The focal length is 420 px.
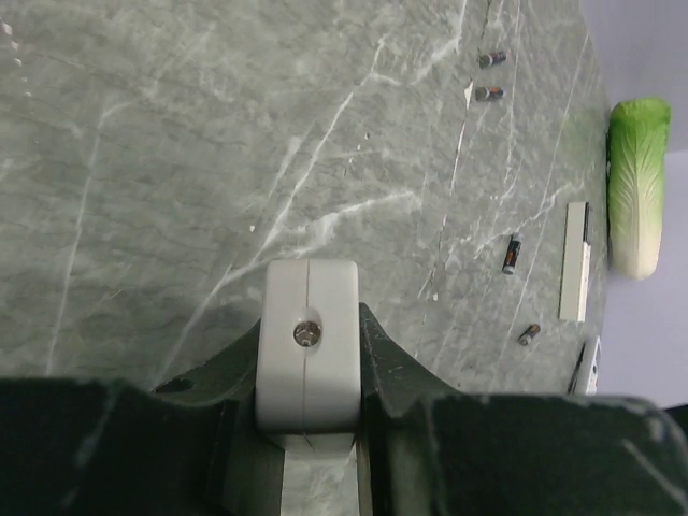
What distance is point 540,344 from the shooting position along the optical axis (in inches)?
19.07

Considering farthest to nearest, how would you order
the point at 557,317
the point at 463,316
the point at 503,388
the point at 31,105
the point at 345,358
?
the point at 557,317, the point at 503,388, the point at 463,316, the point at 31,105, the point at 345,358

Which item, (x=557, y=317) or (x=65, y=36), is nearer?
(x=65, y=36)

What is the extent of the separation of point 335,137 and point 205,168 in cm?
7.9

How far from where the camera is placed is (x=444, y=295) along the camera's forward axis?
1.027 ft

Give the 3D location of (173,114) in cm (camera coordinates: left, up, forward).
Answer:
(6.3, 5.5, 15.7)

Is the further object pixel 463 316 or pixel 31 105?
pixel 463 316

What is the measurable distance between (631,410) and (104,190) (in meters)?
0.153

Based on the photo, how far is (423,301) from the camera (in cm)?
29.2

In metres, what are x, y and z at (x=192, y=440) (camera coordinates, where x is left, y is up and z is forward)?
(0.017, -0.021, 0.049)

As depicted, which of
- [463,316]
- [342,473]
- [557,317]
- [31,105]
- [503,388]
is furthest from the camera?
[557,317]

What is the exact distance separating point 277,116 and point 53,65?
0.088 meters

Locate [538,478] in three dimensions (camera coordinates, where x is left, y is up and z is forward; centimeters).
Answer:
(-1.4, -1.6, 3.1)

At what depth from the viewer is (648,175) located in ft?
2.151

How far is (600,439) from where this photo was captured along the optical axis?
0.106 ft

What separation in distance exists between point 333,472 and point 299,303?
17.7 centimetres

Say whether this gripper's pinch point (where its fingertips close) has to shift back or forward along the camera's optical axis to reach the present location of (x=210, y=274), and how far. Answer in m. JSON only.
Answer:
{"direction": "forward", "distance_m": 0.022}

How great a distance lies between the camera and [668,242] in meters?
0.750

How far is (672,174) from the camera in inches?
30.73

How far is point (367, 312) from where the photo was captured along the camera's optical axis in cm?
13.6

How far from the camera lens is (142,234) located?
150mm

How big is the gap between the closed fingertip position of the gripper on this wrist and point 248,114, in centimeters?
9.3

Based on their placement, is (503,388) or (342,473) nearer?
(342,473)

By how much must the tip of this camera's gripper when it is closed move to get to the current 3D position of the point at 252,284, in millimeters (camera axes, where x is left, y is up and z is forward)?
(34, 7, 37)

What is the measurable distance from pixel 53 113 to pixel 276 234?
95 mm

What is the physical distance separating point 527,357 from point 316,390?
43.0 centimetres

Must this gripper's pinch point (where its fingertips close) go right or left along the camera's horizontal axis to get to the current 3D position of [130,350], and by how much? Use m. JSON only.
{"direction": "left", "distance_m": 0.070}
